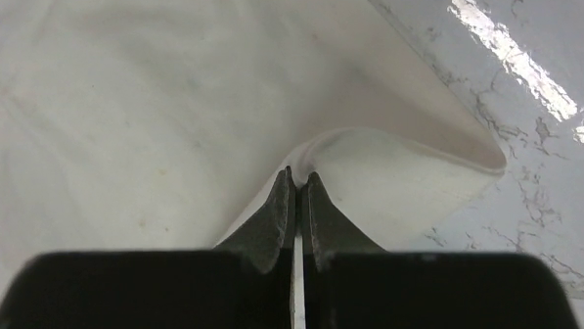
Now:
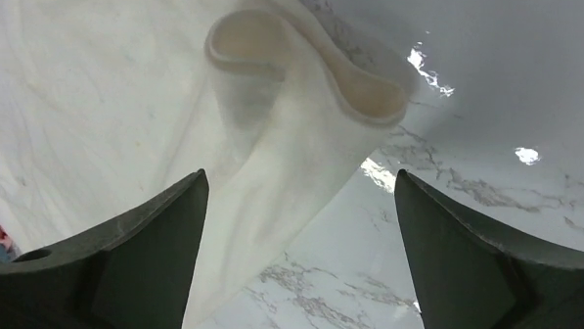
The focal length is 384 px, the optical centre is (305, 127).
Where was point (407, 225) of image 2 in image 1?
on the gripper
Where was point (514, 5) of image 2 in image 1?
out of view
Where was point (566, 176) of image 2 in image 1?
out of view
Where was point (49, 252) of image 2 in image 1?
on the gripper
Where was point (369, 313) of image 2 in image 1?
out of view
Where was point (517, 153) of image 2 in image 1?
out of view
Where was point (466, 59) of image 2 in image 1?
out of view
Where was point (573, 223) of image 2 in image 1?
out of view
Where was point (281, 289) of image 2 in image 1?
out of view
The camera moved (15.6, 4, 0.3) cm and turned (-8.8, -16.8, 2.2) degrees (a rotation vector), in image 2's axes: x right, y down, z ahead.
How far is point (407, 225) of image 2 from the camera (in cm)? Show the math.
Same point in image 1: it moves with the camera, so can't triangulate
Estimated depth ≈ 13.2 cm
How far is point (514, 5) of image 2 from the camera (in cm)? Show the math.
Same point in image 1: out of view, so can't triangulate
Estimated depth ≈ 11.6 cm
